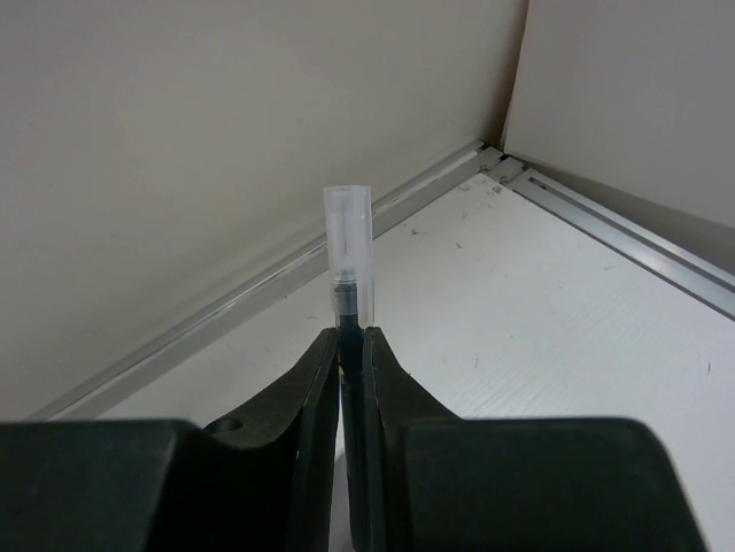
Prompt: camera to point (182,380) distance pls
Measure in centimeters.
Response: roughly 36.4 cm

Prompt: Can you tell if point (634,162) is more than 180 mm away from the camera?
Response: yes

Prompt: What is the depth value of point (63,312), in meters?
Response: roughly 0.327 m

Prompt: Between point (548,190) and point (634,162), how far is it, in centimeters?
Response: roughly 8.4 cm

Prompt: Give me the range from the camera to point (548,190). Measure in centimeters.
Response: roughly 48.0 cm

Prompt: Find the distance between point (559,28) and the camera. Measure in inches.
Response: roughly 16.2 in

